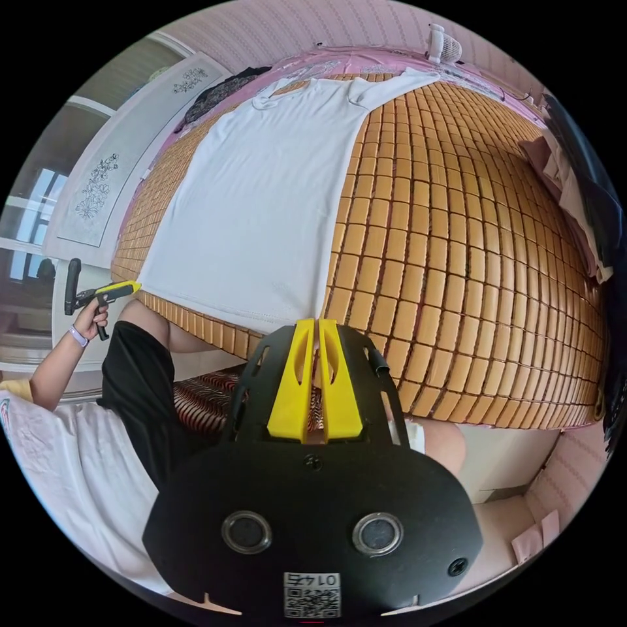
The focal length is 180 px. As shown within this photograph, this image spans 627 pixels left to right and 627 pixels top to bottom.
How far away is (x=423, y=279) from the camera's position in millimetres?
183

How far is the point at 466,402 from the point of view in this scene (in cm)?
16.0

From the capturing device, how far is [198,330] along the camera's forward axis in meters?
0.287

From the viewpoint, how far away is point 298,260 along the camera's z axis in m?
0.227

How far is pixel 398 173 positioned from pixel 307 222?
14.7 centimetres

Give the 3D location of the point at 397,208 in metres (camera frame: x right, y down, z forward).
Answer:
(0.104, -0.138, 0.192)

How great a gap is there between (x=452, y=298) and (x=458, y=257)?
51mm

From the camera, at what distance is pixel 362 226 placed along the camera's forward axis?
20.5 cm

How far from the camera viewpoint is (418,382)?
0.181 meters

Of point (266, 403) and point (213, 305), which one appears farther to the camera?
point (213, 305)

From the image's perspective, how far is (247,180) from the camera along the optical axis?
269mm

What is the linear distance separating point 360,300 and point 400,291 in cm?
4.7

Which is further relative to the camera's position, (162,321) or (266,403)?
(162,321)

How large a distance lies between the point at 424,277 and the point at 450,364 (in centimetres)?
10.4

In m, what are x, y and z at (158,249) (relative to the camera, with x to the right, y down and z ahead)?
(-0.400, -0.179, 0.350)

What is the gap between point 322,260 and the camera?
0.709 ft

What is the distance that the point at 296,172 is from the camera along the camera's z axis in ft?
0.778

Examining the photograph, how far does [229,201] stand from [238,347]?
26.2 centimetres

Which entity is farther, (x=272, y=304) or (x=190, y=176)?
(x=190, y=176)

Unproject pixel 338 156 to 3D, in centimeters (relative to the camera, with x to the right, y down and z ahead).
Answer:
(3.8, -25.1, 21.6)

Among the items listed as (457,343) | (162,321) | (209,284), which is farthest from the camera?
(162,321)

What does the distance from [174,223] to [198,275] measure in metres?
0.217

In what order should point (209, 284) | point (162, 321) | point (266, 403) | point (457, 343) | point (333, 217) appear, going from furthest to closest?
point (162, 321) > point (209, 284) > point (333, 217) > point (457, 343) > point (266, 403)
